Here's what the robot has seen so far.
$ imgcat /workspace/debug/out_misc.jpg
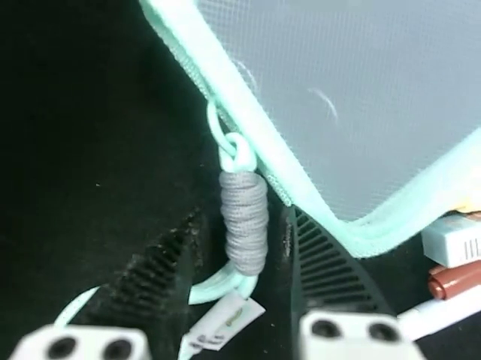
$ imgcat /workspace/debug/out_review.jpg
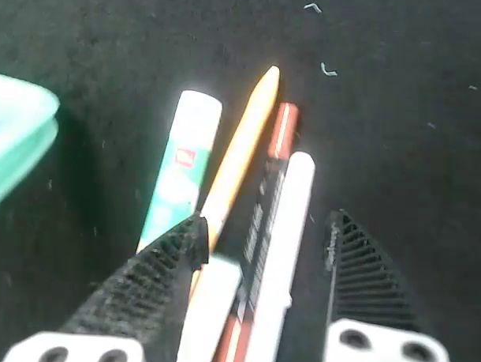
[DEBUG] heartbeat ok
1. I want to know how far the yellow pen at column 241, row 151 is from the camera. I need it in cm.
about 16.9 centimeters
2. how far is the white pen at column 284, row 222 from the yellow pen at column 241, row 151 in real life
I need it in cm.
about 4.0 centimeters
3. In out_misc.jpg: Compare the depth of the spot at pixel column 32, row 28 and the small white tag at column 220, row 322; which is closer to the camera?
the spot at pixel column 32, row 28
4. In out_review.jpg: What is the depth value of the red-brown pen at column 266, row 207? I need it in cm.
about 17.3 centimeters
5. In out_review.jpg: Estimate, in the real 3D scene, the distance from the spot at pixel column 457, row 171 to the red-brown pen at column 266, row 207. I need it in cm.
about 9.3 centimeters
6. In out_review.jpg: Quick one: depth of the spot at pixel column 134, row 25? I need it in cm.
about 18.1 centimeters
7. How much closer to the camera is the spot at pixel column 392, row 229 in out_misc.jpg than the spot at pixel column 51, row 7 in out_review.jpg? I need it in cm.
2.6 centimeters
